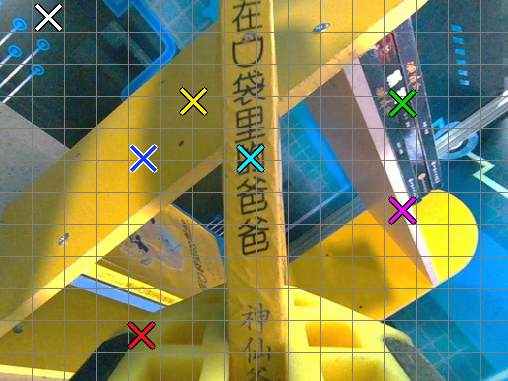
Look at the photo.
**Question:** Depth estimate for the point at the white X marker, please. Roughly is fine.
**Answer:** 48 cm

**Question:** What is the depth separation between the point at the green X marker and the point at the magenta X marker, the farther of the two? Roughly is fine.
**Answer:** 10 cm

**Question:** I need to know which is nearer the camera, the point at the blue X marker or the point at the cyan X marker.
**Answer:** the point at the cyan X marker

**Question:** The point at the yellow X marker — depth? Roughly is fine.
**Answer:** 27 cm

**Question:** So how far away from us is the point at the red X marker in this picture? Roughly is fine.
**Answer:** 6 cm

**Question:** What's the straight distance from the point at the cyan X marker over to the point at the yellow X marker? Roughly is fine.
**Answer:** 22 cm

